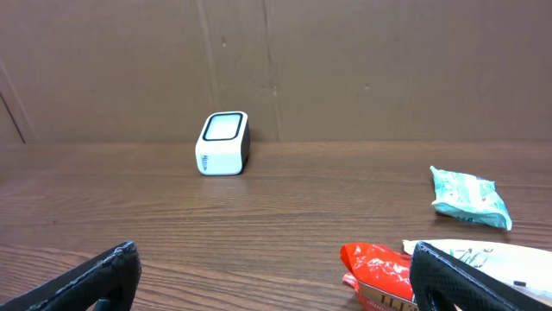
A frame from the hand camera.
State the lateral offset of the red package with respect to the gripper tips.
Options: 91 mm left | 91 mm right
91 mm right
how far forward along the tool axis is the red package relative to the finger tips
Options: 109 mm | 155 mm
109 mm
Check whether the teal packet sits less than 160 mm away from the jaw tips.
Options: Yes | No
No
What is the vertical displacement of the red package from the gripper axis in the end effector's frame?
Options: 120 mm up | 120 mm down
120 mm down
